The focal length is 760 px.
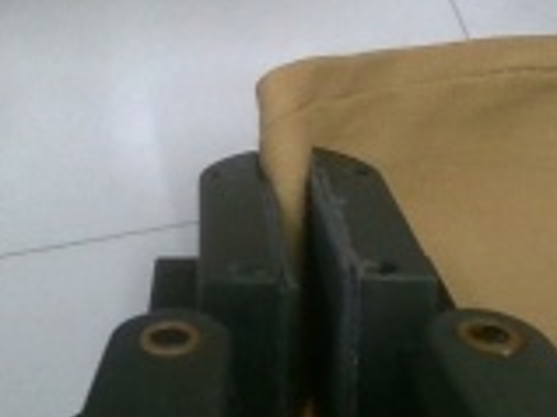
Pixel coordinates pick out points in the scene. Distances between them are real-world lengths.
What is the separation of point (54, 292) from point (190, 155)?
0.035 metres

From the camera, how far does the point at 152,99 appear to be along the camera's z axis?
0.147 m

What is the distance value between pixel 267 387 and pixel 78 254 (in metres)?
0.065

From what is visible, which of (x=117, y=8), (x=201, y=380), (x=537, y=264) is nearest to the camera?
(x=201, y=380)

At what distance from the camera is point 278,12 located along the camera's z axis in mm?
158

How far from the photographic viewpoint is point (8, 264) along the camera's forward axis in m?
0.131

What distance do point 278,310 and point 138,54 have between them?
0.090m

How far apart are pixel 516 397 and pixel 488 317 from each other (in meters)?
0.012

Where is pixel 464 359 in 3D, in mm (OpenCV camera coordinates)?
(16, 13, 69)

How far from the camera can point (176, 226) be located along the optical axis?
5.33 inches

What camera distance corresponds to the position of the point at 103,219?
135 mm

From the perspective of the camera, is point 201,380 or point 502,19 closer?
point 201,380

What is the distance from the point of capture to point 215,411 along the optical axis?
0.200 ft

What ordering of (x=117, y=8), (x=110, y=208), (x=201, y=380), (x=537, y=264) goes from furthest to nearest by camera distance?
(x=117, y=8) > (x=110, y=208) > (x=537, y=264) > (x=201, y=380)

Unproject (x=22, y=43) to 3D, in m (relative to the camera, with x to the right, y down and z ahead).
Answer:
(-0.053, -0.034, 0.153)

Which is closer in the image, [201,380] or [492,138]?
[201,380]

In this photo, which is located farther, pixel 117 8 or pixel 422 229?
pixel 117 8

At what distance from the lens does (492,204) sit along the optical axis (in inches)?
4.88

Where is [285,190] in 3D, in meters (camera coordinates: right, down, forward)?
(0.001, -0.002, 0.104)

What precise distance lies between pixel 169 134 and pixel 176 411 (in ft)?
0.293

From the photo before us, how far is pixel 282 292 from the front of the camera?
0.255ft

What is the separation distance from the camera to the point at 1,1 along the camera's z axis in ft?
0.516
